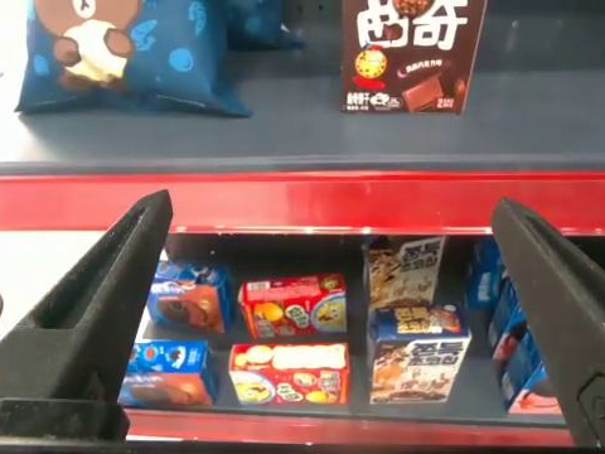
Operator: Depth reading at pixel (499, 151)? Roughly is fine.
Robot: 27 centimeters
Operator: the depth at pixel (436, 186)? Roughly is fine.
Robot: 27 centimeters
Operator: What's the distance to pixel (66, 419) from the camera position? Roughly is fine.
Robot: 6 centimeters
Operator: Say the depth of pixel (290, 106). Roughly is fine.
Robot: 34 centimeters
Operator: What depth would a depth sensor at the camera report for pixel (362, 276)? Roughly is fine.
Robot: 69 centimeters
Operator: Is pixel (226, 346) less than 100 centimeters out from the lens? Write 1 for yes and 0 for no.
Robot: 1
